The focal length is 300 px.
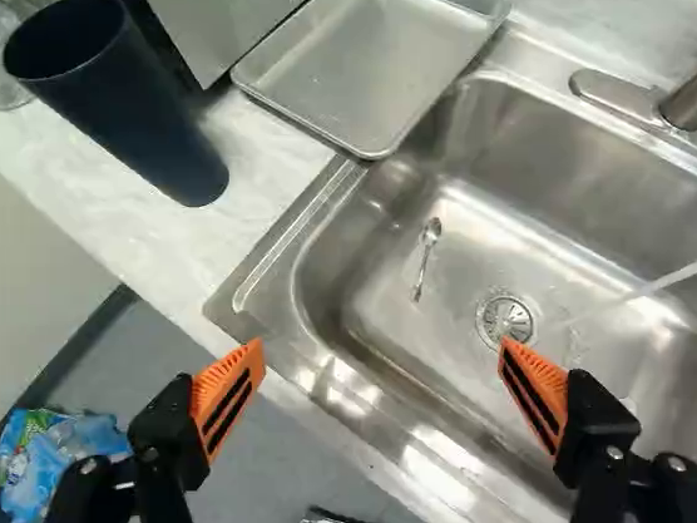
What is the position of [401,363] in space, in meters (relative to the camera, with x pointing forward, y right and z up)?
(0.461, 0.085, -0.162)

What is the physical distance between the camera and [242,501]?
94.7 centimetres

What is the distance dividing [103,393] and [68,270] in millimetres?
468

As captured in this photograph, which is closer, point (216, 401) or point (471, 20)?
point (216, 401)

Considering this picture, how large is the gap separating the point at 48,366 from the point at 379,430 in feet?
4.688

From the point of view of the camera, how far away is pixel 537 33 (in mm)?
390

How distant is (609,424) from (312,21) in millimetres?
527

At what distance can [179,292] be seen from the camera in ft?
1.066

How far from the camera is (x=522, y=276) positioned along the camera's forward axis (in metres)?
0.477

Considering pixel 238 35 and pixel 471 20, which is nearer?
pixel 238 35

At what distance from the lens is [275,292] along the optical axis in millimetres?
313

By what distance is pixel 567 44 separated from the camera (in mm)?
380

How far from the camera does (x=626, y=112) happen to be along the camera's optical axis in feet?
1.076

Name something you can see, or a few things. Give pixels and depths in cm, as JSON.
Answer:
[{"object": "tall dark blue cup", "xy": [123, 104], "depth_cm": 23.0}, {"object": "spoon", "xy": [426, 256], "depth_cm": 51.2}, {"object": "shallow metal tray", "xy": [361, 58], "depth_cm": 41.0}, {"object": "sink", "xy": [331, 379], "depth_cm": 27.1}]

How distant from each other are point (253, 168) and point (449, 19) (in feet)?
1.118

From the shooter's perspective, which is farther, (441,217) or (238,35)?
(441,217)

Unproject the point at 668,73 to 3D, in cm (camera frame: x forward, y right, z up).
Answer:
(34.0, 41.0, 24.3)

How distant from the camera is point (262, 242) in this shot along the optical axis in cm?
33.2
